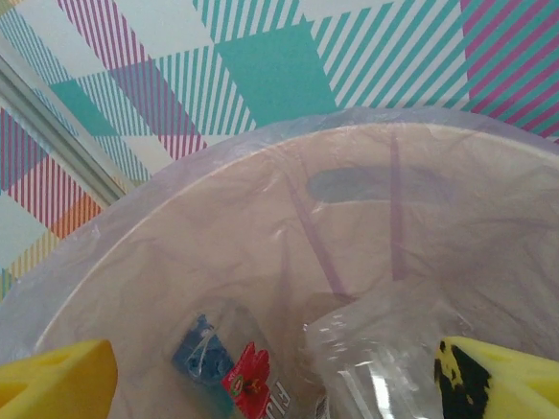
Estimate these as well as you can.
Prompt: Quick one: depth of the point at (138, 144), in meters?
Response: Approximately 0.496 meters

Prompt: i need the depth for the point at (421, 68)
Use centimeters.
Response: Approximately 21.9 centimeters

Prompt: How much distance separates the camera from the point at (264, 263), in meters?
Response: Approximately 0.277 meters

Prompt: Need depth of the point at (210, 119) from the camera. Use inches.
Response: Approximately 14.5 inches

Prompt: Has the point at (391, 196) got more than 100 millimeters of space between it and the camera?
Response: Yes

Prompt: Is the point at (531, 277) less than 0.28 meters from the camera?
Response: Yes

